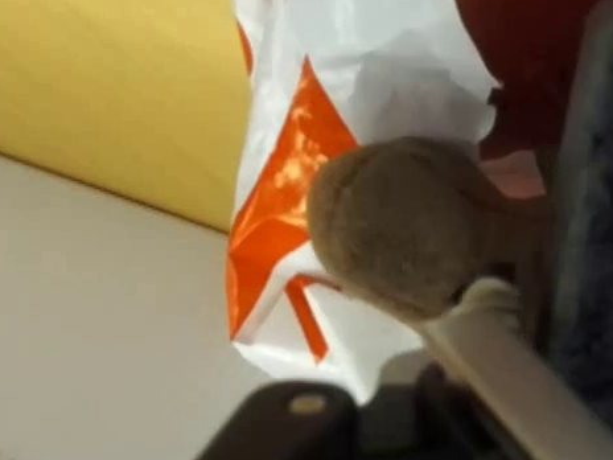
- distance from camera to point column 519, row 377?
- 11.5 centimeters
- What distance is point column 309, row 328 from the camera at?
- 27.8 centimeters
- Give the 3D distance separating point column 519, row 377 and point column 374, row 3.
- 9.7 centimeters
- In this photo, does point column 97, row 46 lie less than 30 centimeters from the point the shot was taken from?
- no
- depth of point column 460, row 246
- 18.0 centimeters
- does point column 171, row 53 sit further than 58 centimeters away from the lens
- no
